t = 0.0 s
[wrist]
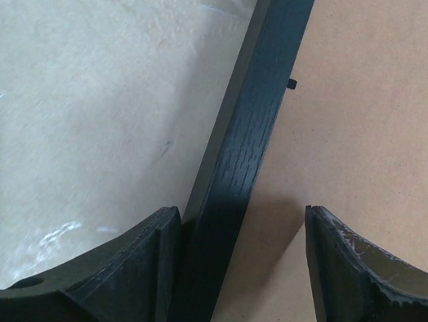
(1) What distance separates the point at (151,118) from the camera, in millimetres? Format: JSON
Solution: {"estimate_mm": 160}
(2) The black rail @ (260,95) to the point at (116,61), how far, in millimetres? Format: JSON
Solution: {"estimate_mm": 64}
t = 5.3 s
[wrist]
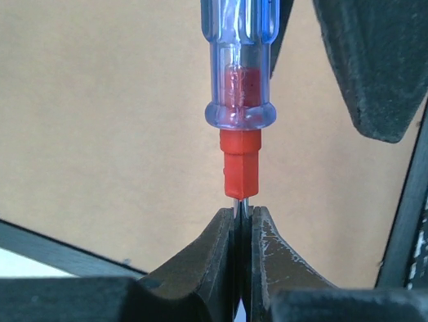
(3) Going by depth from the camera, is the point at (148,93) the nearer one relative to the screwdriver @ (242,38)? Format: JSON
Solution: {"estimate": false}
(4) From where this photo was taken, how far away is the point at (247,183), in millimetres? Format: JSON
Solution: {"estimate_mm": 105}
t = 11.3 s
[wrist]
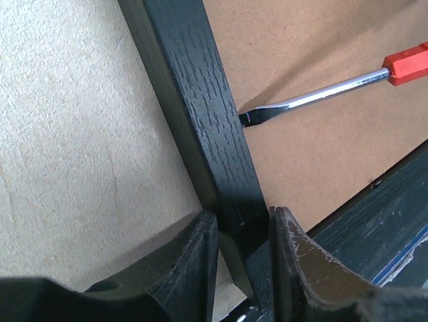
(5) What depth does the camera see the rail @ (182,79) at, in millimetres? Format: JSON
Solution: {"estimate_mm": 115}
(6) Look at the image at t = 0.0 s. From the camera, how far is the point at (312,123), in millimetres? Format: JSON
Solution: {"estimate_mm": 153}
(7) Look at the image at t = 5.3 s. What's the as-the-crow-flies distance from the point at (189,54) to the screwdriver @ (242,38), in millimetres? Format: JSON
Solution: {"estimate_mm": 224}
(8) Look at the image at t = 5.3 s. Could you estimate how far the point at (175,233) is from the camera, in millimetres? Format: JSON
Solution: {"estimate_mm": 289}
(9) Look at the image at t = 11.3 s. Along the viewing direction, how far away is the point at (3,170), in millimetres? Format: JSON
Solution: {"estimate_mm": 120}
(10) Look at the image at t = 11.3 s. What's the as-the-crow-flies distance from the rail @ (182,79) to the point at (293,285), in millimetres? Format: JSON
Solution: {"estimate_mm": 73}
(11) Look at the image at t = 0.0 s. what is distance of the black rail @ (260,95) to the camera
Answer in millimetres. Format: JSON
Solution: {"estimate_mm": 138}
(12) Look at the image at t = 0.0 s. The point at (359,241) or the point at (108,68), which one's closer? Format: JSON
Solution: {"estimate": "point at (359,241)"}
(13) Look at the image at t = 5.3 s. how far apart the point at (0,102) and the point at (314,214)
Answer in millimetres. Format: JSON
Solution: {"estimate_mm": 279}
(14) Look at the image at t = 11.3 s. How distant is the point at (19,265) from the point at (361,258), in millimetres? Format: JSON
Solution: {"estimate_mm": 186}
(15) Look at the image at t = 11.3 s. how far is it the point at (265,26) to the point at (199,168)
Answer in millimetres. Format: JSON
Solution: {"estimate_mm": 61}
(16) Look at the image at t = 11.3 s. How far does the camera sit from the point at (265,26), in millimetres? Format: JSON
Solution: {"estimate_mm": 136}
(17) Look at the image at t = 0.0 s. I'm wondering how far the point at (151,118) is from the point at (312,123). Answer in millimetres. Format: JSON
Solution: {"estimate_mm": 71}
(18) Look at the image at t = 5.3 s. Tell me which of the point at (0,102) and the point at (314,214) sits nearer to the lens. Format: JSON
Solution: {"estimate": "point at (314,214)"}
